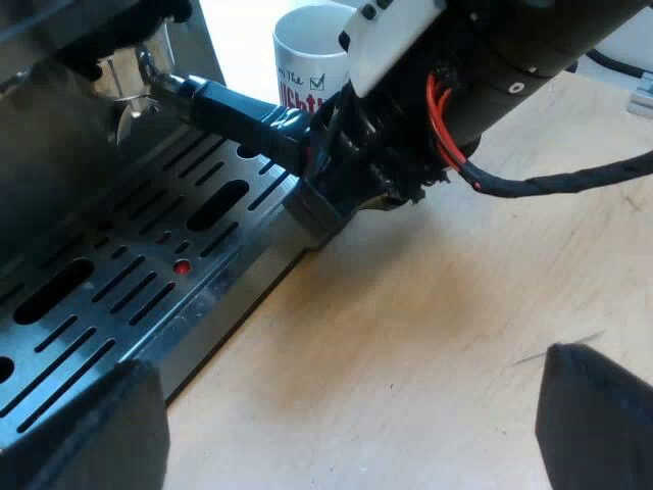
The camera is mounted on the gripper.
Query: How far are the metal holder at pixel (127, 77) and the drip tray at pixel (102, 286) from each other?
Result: 12.8 cm
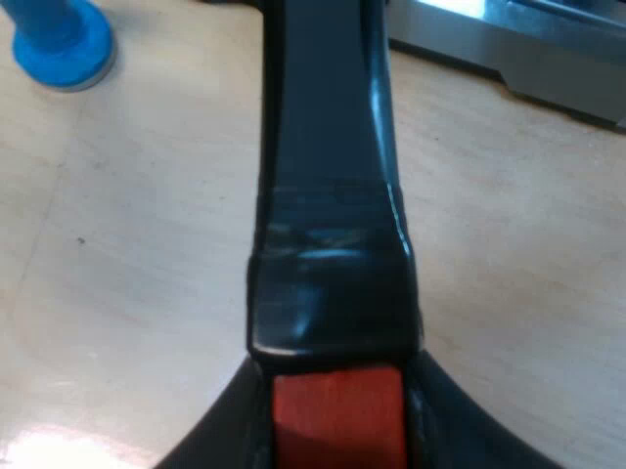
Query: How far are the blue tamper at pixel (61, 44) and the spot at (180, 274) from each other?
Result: 12.7 cm
